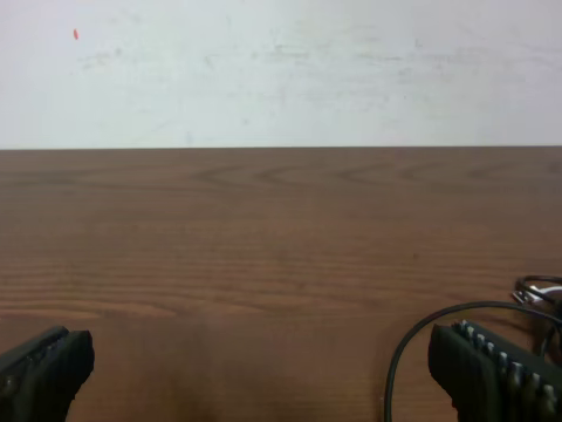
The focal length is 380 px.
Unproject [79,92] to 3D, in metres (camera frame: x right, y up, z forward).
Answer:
(-0.292, 0.172, 0.536)

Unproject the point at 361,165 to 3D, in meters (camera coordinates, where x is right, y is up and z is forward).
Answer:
(0.118, 0.067, 0.568)

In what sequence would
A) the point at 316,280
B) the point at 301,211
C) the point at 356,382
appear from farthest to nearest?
1. the point at 301,211
2. the point at 316,280
3. the point at 356,382

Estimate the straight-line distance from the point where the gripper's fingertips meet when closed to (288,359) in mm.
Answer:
204

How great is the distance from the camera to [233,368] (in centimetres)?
27.5

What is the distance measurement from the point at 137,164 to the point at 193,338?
33.3 centimetres

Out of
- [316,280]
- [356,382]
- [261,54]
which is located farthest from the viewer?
[261,54]

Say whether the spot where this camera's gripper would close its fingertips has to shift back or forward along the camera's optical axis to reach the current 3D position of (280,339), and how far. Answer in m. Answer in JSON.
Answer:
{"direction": "forward", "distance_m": 0.204}

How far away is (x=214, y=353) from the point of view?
0.28m

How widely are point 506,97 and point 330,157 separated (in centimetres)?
29.7

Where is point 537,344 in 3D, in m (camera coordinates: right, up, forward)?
(0.203, -0.105, 0.303)

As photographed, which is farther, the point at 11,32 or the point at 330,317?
the point at 11,32

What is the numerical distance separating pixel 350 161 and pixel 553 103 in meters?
0.35

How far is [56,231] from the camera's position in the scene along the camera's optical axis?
15.96 inches

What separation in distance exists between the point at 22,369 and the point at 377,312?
294 millimetres

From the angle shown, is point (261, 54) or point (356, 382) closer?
point (356, 382)

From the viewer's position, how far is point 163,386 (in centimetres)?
26.0

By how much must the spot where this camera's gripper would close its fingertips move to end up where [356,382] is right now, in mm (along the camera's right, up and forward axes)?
(58, -88, 175)

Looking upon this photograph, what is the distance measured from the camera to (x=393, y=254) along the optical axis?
39.3cm

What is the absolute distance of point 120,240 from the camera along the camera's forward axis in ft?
1.30

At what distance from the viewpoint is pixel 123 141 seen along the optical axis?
58.1cm

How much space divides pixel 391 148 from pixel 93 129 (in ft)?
1.55

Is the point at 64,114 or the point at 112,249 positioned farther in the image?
the point at 64,114

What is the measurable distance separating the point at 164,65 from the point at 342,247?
1.183ft

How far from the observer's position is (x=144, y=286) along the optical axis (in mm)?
340

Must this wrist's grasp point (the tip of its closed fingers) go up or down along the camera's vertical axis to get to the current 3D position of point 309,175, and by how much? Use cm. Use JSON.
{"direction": "up", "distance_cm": 8.4}

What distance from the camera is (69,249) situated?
0.38 metres
